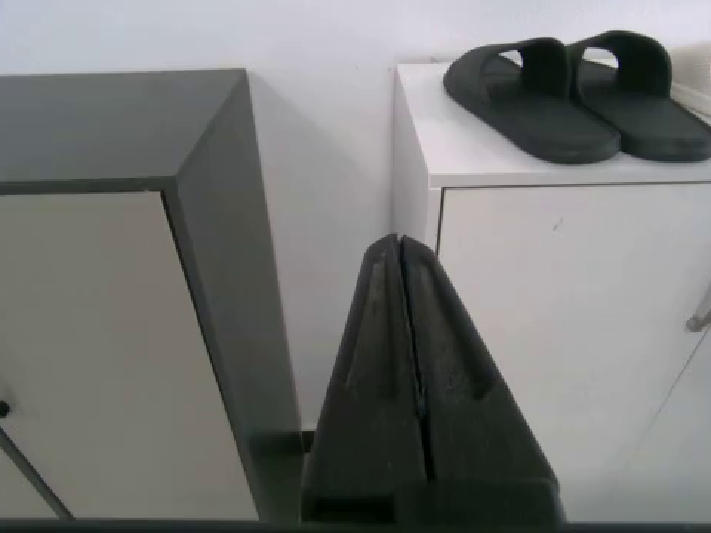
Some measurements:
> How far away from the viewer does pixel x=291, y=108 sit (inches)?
19.6in.
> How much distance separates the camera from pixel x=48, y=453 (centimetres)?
45.0cm.
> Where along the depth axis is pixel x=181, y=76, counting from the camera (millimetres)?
459mm.
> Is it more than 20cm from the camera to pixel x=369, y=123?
Yes.
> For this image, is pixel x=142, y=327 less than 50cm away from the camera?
Yes.
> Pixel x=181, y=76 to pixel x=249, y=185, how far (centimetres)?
11.9cm.
